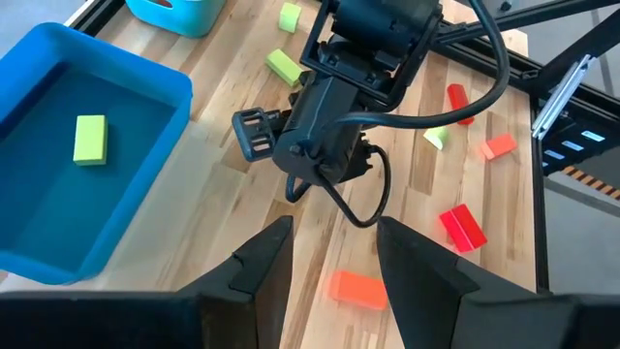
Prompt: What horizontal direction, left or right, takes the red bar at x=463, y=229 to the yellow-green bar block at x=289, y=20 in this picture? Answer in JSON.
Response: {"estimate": "left"}

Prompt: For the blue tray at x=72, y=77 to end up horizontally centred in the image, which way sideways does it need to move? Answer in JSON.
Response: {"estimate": "right"}

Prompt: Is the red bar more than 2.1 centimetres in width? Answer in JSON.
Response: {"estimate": true}

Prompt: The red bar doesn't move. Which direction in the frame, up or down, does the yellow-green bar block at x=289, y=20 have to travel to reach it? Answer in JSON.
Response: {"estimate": "down"}

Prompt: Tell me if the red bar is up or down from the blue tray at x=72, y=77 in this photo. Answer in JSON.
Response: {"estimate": "down"}

